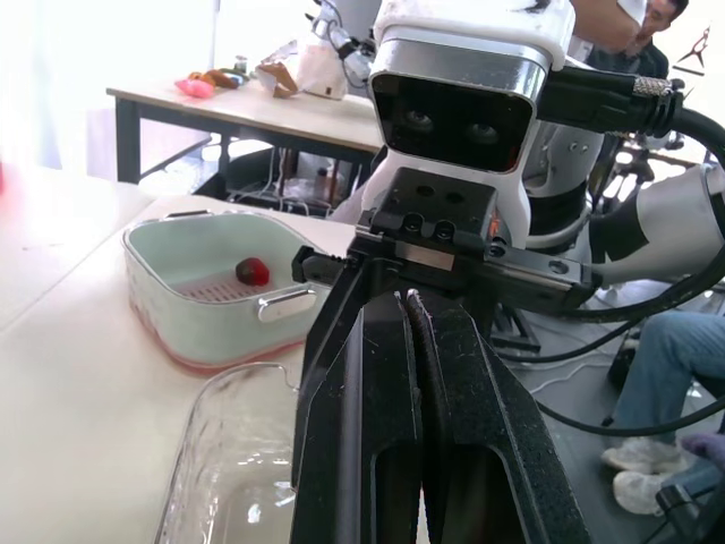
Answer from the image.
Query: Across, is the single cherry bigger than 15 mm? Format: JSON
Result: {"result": true}
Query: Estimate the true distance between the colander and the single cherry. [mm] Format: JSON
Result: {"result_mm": 63}
